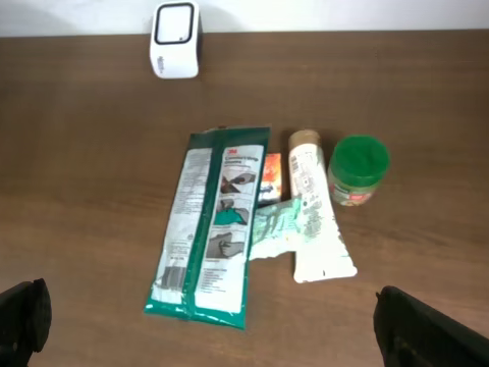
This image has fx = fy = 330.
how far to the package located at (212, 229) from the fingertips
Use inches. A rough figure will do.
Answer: 14
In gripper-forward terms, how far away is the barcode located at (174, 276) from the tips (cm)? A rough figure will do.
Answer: 27
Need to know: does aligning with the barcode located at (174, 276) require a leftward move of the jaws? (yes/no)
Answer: yes
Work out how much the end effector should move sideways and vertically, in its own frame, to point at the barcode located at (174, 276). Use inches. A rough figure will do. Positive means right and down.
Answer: (-2, 9)
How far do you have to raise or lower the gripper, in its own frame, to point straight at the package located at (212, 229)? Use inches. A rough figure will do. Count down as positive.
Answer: 7
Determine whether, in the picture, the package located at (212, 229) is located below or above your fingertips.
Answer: above
